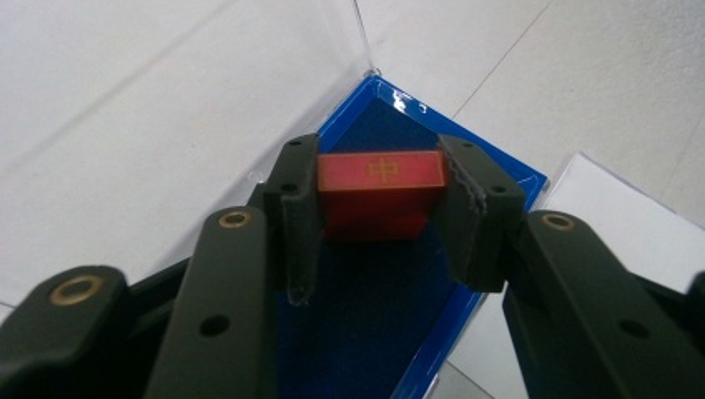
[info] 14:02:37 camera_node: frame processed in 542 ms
What's the depth of the red block at <381, 193> in this frame?

roughly 3.8 inches

Tell me how far it is between the spot at <177, 110> and the spot at <110, 153>.

roughly 1.3 inches

Distance from the red block at <381, 193> to the spot at <502, 318>?

roughly 2.9 inches

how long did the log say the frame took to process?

542 ms

What's the 3D distance the spot at <127, 213> to the spot at <665, 140>?

roughly 9.3 inches

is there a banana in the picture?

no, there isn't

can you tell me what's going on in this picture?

a dark gripper is holding a small red block with a gold character on it above a blue tray on a pale surface.

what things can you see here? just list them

gripper fingers, red block, blue tray, pale surface

